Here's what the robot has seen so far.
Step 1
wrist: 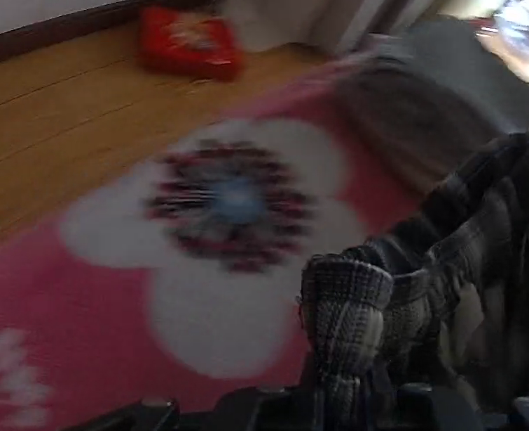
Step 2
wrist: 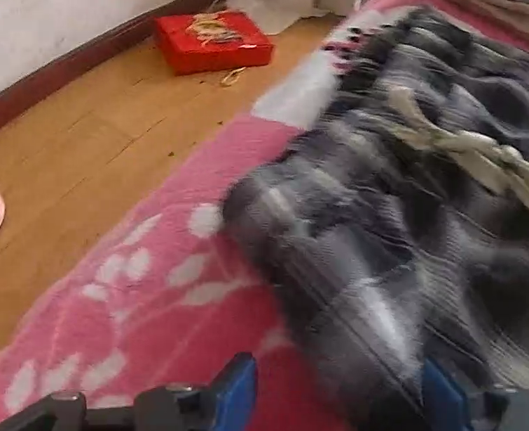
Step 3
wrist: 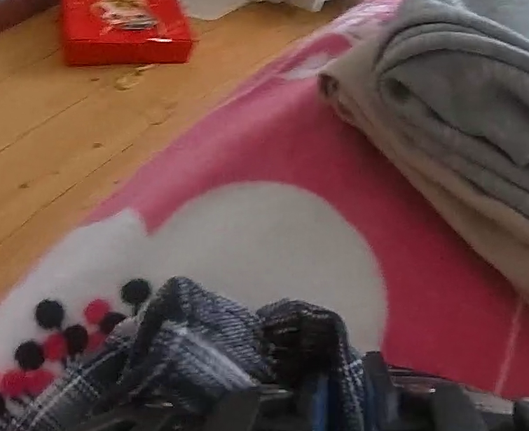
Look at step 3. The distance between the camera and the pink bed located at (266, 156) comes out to 23.2 centimeters.
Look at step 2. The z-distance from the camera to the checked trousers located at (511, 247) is 22.2 centimeters.
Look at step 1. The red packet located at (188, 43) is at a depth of 115.1 centimeters.
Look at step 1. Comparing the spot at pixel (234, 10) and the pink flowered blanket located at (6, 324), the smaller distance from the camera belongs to the pink flowered blanket located at (6, 324).
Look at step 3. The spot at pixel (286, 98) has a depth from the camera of 26.6 centimeters.
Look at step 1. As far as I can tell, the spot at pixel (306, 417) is 9.5 centimeters from the camera.
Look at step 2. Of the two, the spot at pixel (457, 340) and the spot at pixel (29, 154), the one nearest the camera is the spot at pixel (457, 340).
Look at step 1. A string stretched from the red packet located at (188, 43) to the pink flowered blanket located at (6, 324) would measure 101.8 centimeters.
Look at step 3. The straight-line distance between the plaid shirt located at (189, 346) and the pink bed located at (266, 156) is 13.3 centimeters.
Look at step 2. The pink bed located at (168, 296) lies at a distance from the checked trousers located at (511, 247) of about 15.5 centimeters.
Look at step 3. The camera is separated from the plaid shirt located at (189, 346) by 11.3 centimeters.
